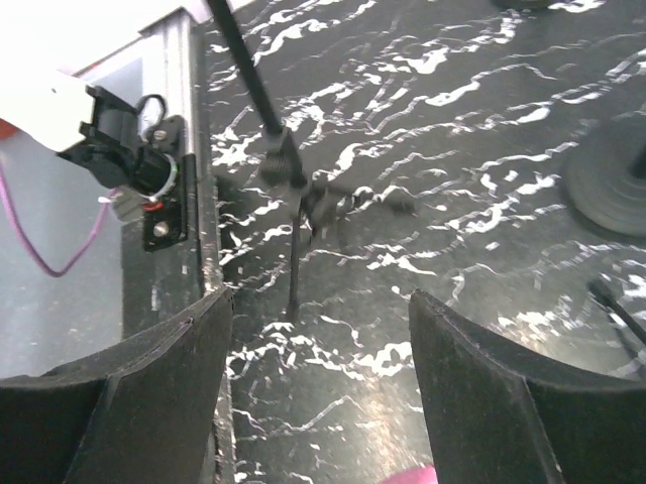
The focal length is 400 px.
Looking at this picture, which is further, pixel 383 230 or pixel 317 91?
pixel 317 91

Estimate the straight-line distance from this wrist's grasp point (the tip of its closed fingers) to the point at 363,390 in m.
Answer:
0.245

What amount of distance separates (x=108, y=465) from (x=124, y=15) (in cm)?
76.1

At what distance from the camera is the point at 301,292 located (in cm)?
41.6

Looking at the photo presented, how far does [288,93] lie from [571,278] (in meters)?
0.379

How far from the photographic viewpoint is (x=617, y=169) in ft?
1.039

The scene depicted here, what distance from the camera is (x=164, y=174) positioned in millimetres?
514

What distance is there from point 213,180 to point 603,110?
16.82 inches

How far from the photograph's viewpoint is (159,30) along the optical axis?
66.1 centimetres

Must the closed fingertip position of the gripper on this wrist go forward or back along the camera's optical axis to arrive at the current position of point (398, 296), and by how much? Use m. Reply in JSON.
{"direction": "forward", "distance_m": 0.226}

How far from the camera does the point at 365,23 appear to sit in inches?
19.08

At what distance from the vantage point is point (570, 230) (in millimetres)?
332

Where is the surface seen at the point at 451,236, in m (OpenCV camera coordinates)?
(0.120, -0.009, 0.371)

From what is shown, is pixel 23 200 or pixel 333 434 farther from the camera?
pixel 23 200

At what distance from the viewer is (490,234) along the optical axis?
0.358 metres

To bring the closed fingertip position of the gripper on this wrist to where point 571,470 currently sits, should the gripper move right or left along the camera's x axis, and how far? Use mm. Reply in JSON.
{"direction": "right", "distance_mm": 37}

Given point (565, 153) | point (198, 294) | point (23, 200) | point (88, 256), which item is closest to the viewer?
point (565, 153)

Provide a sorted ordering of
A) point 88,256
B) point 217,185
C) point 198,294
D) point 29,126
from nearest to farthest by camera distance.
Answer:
1. point 29,126
2. point 198,294
3. point 217,185
4. point 88,256

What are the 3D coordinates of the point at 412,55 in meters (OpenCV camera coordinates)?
(0.100, -0.215, 0.445)

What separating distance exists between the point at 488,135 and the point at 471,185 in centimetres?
5.4

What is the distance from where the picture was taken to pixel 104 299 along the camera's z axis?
529 millimetres

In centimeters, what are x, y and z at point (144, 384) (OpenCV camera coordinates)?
(-3.5, 2.7, 7.7)

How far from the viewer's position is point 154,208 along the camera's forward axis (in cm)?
53.1

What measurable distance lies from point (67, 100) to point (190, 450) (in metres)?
0.409

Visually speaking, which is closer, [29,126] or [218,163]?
[29,126]

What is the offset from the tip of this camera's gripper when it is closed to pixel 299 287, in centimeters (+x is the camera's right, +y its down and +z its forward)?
(-2.4, 2.4, 27.0)

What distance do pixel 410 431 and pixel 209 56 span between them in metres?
0.563
